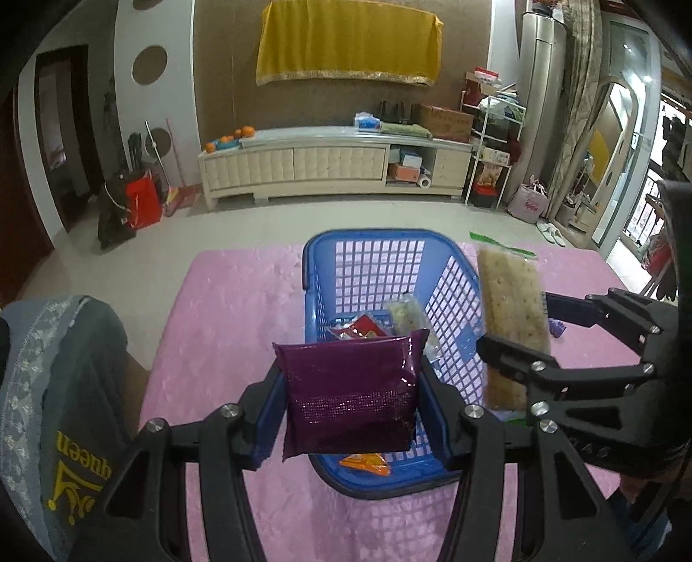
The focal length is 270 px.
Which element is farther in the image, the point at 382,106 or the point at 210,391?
the point at 382,106

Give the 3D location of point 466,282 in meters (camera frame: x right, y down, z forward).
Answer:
(0.123, -0.008, 0.265)

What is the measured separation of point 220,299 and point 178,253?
1.04m

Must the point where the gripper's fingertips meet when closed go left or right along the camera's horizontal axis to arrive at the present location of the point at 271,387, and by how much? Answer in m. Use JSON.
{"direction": "left", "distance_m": 0.028}

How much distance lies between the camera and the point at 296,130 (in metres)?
1.39

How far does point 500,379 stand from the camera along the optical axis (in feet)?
0.42

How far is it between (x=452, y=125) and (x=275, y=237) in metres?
1.28

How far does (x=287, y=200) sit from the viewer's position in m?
1.52

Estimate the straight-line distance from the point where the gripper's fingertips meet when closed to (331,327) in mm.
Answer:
210

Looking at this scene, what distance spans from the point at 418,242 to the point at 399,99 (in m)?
1.68

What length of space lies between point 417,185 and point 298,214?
77.9 cm

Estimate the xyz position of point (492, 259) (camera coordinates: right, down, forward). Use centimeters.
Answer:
(9.0, -1.9, 15.2)

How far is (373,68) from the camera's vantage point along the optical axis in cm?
120.7

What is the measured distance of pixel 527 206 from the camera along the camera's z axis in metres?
1.51

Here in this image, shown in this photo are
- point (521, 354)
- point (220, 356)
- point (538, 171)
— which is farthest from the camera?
point (538, 171)

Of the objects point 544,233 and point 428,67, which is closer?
point 428,67

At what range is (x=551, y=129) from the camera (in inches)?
47.78

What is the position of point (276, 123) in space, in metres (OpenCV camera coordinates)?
(-0.490, -1.093, 1.454)

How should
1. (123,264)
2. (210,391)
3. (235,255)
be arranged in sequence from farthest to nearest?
(123,264) → (235,255) → (210,391)

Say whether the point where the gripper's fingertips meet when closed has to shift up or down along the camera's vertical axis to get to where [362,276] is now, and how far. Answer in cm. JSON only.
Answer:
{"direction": "up", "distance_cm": 5.1}

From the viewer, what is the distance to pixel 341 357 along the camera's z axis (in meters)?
0.10

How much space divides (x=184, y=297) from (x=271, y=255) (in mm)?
173

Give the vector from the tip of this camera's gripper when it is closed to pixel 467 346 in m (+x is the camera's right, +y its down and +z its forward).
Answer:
(0.124, 0.025, 0.127)

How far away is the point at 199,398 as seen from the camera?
26.0 cm

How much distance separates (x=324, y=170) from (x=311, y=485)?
150.2 centimetres

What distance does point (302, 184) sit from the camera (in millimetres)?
1458

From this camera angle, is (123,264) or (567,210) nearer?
(123,264)
